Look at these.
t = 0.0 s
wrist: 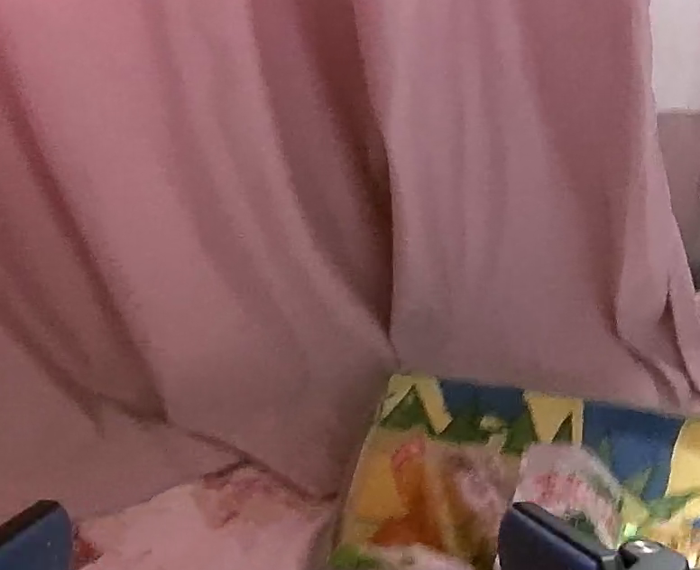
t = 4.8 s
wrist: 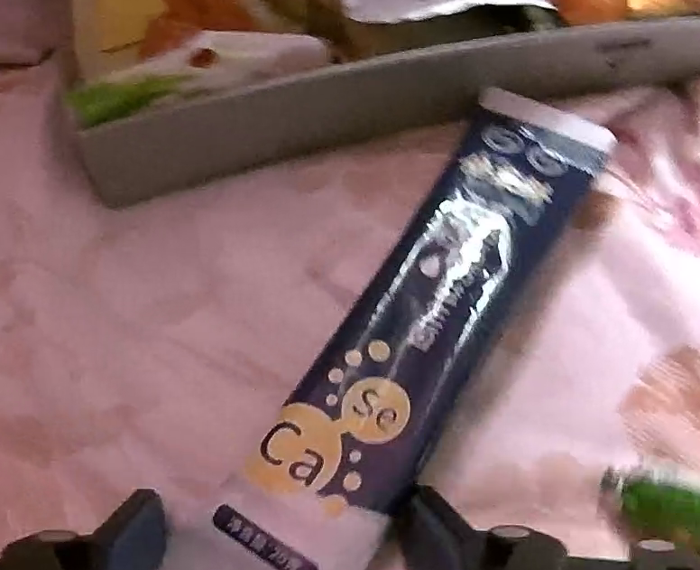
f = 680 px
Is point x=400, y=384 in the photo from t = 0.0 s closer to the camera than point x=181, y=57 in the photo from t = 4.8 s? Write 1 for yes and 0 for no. 0
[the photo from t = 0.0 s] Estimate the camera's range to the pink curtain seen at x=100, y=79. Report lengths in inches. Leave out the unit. 14.2
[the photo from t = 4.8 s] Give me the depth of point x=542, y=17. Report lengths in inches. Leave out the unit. 8.2
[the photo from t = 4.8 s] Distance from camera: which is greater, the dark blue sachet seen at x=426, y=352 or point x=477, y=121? point x=477, y=121
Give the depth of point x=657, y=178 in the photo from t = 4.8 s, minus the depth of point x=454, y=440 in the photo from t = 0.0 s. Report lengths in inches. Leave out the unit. -12.4
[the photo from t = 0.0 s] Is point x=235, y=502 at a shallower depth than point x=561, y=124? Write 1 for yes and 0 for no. 1
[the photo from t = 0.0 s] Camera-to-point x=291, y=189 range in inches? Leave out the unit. 19.9
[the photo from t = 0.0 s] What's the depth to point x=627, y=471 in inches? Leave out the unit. 19.6
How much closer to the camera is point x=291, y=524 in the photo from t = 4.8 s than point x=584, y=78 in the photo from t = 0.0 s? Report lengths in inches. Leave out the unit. 15.5
